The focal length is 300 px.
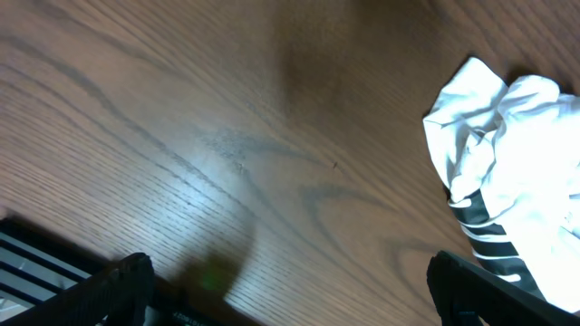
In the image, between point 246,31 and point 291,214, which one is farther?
point 291,214

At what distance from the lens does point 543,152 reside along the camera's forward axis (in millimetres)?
303

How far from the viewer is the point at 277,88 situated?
284mm

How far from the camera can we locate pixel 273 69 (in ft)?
0.920

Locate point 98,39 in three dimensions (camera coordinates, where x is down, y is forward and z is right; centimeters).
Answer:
(-11.3, 26.4, -17.5)

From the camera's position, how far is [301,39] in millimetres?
277

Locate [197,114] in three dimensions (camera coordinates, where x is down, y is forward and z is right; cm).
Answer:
(-4.7, 28.2, -9.1)

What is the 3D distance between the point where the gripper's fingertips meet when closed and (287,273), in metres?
0.241

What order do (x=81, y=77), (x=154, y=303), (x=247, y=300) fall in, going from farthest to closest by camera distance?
1. (x=247, y=300)
2. (x=154, y=303)
3. (x=81, y=77)

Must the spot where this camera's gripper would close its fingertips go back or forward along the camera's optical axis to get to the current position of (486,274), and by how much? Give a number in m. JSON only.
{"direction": "back", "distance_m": 0.021}

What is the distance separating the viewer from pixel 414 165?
308 millimetres

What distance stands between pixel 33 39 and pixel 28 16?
0.019m

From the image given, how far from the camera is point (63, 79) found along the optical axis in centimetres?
26.8

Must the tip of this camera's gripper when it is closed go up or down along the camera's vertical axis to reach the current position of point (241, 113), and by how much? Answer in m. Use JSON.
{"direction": "up", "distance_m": 0.082}

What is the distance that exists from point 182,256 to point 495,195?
1.098 feet

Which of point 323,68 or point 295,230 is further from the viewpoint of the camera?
point 295,230

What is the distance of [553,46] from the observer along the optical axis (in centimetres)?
29.7

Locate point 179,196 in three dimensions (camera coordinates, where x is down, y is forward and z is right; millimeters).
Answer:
(34, 296, -113)

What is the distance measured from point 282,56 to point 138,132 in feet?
0.512

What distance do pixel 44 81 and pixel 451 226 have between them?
1.422 ft

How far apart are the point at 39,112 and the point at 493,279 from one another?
1.169ft

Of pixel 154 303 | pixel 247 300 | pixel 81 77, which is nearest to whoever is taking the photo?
pixel 81 77

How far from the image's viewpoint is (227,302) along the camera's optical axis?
32.2 centimetres

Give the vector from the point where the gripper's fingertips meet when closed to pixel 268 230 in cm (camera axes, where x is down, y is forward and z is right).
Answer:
(3.7, 21.4, -2.3)

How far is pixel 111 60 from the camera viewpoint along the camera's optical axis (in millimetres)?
268

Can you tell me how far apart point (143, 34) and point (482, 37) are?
0.326 metres

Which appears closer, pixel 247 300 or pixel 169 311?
pixel 169 311
